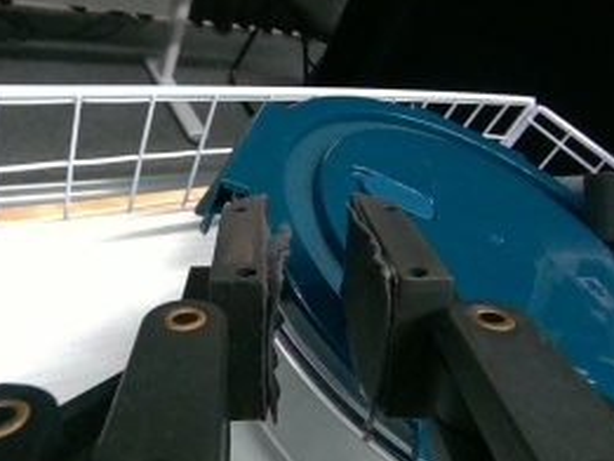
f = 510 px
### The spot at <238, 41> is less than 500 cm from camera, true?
yes

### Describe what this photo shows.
Two dark gripper fingers with worn pads reach toward a large, round, glossy blue object with a raised rim. It sits over a white surface beside a white wire rack or railing. Behind that are a grey floor and some dark, shadowy areas.

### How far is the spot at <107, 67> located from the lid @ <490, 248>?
190.9 cm

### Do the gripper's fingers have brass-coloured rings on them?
Yes, there are brass-coloured rings set into the dark gripper parts.

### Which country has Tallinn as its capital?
Estonia

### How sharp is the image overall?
Slightly soft and grainy

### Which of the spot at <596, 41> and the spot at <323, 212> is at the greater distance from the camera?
the spot at <596, 41>

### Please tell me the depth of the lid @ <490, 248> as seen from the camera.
15.0 cm

